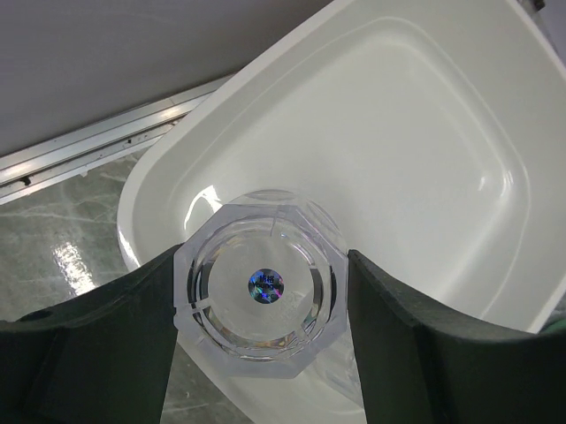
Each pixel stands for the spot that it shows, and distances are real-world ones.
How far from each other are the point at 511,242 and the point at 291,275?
287 millimetres

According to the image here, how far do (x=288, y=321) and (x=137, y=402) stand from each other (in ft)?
0.200

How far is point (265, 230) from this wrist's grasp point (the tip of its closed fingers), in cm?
1.4

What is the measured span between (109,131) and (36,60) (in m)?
0.097

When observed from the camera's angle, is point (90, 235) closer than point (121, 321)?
No

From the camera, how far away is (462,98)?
1.138 ft

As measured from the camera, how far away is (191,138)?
0.690 ft

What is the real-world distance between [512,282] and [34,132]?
1.318 feet

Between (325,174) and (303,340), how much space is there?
0.627 ft

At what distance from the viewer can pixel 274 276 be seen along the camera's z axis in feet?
0.455

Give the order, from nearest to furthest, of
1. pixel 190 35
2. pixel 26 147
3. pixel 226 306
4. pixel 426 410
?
pixel 426 410
pixel 226 306
pixel 190 35
pixel 26 147

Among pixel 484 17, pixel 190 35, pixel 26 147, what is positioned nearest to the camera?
pixel 190 35

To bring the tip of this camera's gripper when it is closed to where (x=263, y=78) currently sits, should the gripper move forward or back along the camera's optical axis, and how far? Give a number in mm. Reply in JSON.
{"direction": "forward", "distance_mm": 78}

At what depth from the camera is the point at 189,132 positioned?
0.201 m

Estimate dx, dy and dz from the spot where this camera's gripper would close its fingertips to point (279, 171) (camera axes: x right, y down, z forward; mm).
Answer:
(4, -53, 143)

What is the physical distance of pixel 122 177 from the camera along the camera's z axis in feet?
0.861

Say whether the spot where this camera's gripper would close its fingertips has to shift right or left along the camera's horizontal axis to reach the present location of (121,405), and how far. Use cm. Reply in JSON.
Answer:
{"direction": "left", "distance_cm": 3.4}

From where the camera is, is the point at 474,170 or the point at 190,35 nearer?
the point at 190,35

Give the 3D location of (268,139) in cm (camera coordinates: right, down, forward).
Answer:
(-1.1, -6.3, 29.1)

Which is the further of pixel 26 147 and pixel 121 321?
pixel 26 147

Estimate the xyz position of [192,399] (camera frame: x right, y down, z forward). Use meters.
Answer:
(-0.068, 0.142, 0.263)

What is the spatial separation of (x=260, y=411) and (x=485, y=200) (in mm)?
296

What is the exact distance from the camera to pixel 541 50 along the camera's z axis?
0.287 meters

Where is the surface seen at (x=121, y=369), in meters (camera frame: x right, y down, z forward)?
(-0.040, 0.039, 0.085)

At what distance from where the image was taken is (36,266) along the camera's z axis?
0.794ft

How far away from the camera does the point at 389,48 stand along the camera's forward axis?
1.091 ft

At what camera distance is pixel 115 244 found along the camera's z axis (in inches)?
10.13
